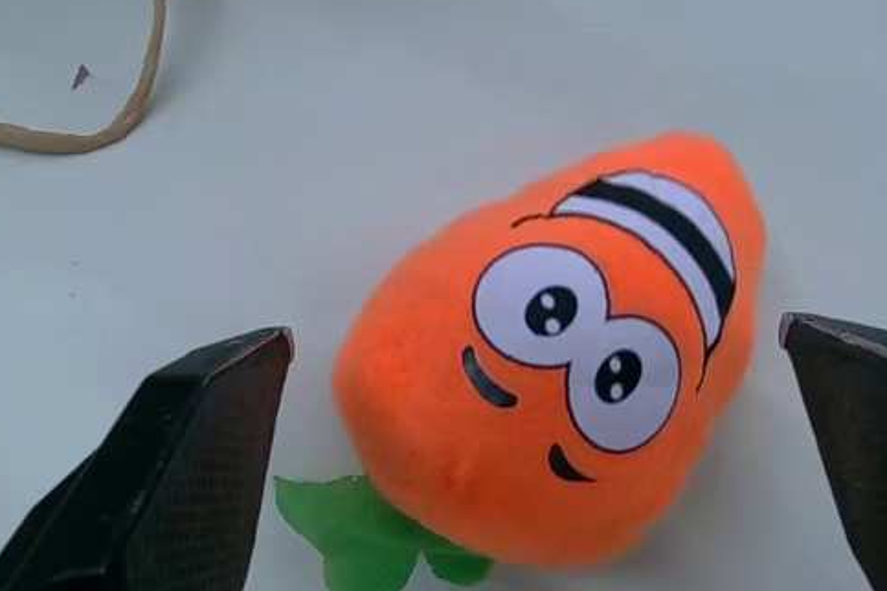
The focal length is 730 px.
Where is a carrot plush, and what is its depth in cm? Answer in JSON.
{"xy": [562, 355], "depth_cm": 11.4}
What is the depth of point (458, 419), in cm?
11.4
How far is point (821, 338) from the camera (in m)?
0.096
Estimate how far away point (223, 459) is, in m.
0.078
